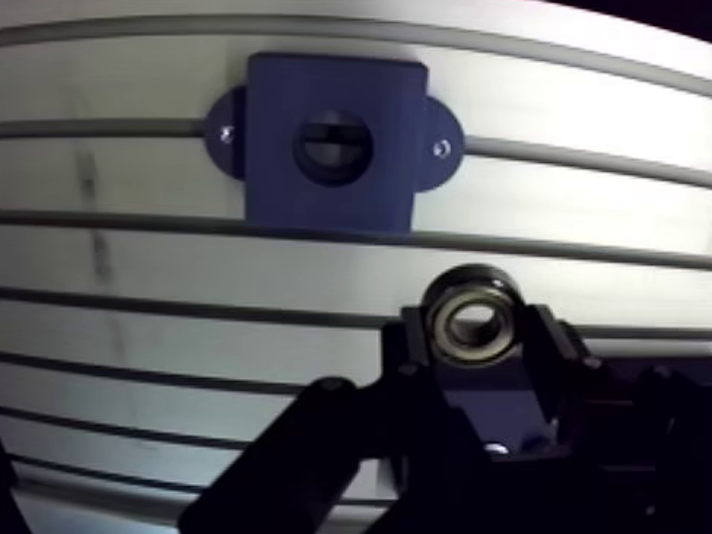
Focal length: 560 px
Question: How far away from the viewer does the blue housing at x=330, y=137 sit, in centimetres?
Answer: 25.7 cm.

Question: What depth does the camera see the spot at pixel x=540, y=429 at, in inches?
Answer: 12.9 in.

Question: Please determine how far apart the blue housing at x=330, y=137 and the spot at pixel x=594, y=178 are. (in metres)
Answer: 0.133 m.

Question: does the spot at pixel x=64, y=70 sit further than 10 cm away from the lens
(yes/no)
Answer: Yes.

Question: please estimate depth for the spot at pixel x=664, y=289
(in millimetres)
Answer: 292 mm.

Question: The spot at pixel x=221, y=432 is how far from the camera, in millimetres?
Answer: 337 mm.

